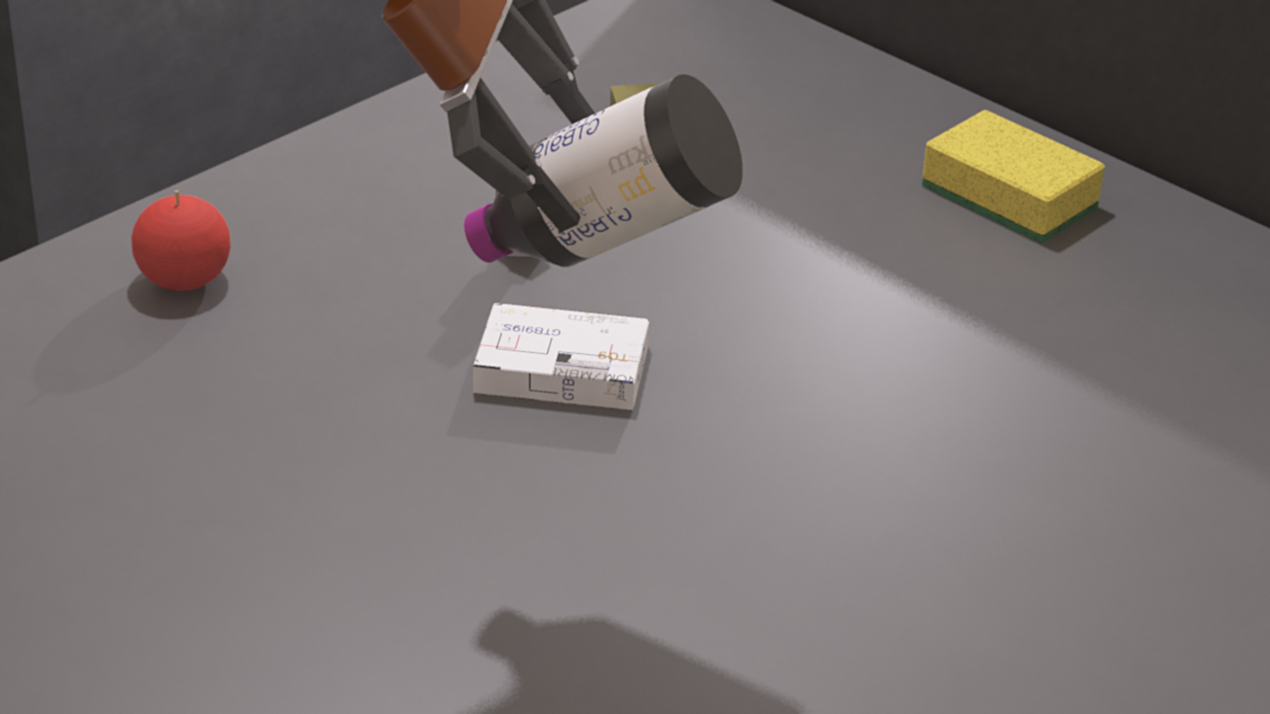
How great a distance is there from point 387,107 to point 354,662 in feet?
1.999

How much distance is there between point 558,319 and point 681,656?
304 millimetres

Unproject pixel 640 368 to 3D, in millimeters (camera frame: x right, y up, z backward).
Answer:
(3, -7, -1589)

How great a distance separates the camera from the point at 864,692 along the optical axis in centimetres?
136.7

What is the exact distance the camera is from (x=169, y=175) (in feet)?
9.797

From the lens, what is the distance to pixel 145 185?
2.966 meters

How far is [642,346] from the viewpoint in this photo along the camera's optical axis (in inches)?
62.63

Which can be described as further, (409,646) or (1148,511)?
(1148,511)

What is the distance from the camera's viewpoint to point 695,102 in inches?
51.52

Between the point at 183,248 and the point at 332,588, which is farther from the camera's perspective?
the point at 183,248

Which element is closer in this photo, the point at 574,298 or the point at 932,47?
the point at 574,298

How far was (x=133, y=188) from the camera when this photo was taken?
2954 mm

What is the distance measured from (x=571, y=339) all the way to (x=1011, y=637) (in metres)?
0.355

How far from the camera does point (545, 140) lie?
1335mm

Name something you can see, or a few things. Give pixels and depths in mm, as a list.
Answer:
- box [562, 356]: 1578 mm
- sponge [1013, 176]: 1746 mm

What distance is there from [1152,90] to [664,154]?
64.9 cm

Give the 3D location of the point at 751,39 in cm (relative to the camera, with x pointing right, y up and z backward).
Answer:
(9.2, 25.0, -197.5)

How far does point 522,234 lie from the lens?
1.331 m
